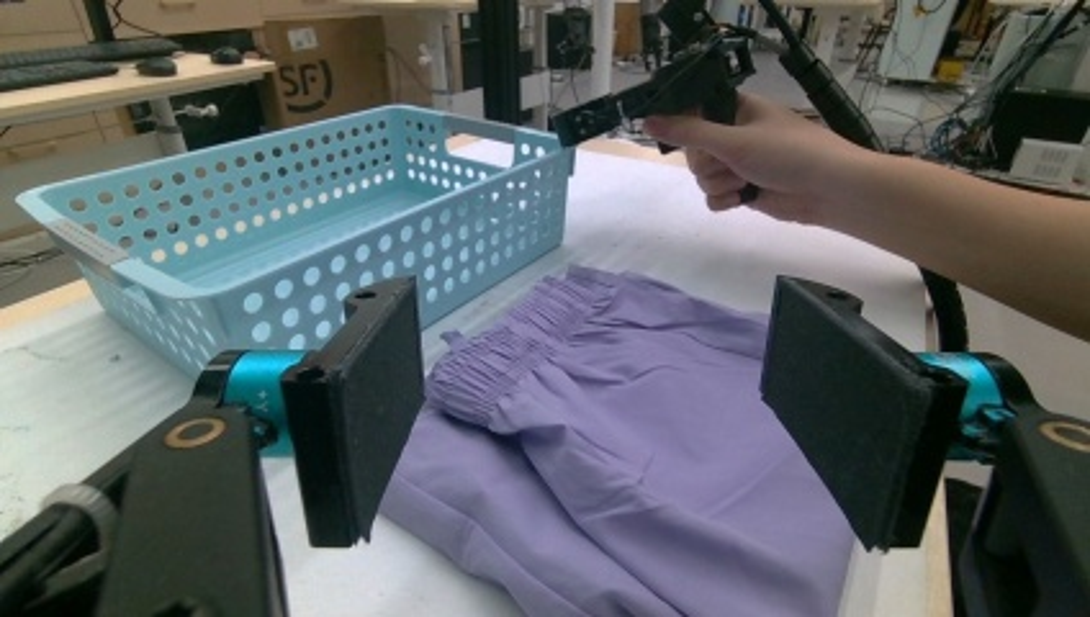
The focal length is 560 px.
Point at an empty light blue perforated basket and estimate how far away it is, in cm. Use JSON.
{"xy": [320, 217], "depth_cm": 48.0}
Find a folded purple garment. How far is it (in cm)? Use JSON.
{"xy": [643, 425], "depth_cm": 26.7}
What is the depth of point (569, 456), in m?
0.217
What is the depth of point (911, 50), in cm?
365.2
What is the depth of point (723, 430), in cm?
26.5
